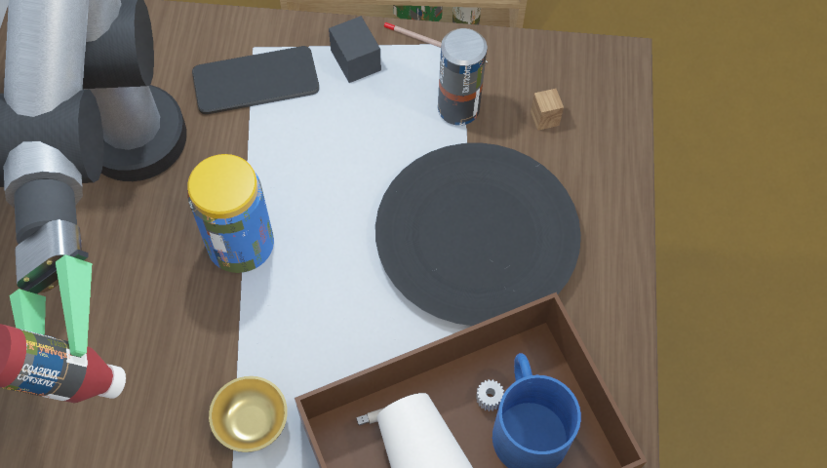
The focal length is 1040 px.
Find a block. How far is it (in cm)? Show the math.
Position in the image: (546, 109)
Endpoints: (543, 92), (551, 127)
Apparent span = √((551 - 543)² + (127 - 92)²) = 36 px
Actual span ≈ 4.6 cm
Distance from the camera = focal length · actual span / apparent span = 1040 · 4.6 / 36 = 132.9 cm
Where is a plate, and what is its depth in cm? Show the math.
Position in the image: (477, 232)
Endpoints: (382, 263), (569, 195)
Apparent span = √((569 - 382)² + (263 - 195)²) = 199 px
Actual span ≈ 23.9 cm
Distance from the camera = focal length · actual span / apparent span = 1040 · 23.9 / 199 = 124.9 cm
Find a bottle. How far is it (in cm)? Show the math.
Position in the image: (54, 368)
Endpoints: (51, 398), (65, 340)
Apparent span = √((65 - 51)² + (398 - 340)²) = 60 px
Actual span ≈ 5.1 cm
Distance from the camera = focal length · actual span / apparent span = 1040 · 5.1 / 60 = 88.4 cm
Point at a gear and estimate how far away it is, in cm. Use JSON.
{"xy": [492, 390], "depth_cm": 113.2}
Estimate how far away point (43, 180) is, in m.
1.002
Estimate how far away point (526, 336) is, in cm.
117.4
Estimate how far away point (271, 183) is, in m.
1.264
